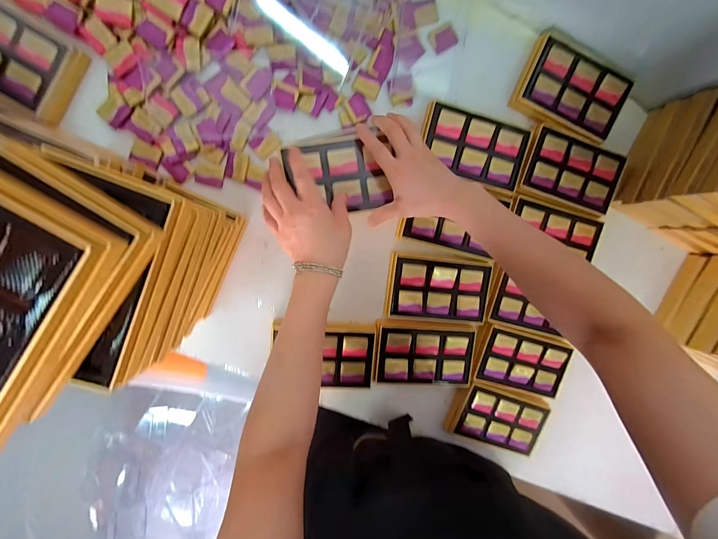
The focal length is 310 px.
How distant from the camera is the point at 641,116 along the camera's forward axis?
540 mm

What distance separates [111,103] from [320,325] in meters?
0.428

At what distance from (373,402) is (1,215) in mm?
520

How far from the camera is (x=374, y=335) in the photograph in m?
0.507

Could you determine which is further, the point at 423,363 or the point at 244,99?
the point at 423,363

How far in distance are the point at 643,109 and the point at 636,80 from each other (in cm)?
6.8

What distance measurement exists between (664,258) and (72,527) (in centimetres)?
141.8

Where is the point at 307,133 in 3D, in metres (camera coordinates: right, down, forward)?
(-0.079, -0.207, 0.473)

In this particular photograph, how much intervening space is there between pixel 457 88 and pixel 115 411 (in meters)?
1.114

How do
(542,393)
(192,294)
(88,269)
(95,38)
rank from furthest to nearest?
(542,393), (95,38), (192,294), (88,269)

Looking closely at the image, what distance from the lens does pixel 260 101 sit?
0.455 meters

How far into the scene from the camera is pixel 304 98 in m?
0.457

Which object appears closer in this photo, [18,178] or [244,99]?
[18,178]

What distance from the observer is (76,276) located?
18.0 cm

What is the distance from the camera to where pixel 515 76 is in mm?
484

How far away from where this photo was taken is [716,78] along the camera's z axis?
427mm

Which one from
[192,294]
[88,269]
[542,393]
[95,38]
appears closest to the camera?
[88,269]

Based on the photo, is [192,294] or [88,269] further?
[192,294]

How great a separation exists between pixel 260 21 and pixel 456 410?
2.247ft

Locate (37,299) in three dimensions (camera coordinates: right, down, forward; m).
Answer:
(-0.189, 0.018, 0.182)

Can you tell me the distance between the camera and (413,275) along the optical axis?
49.2 centimetres

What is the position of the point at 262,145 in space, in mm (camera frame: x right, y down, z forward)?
(-145, -186, 465)

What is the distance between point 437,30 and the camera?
46.9cm
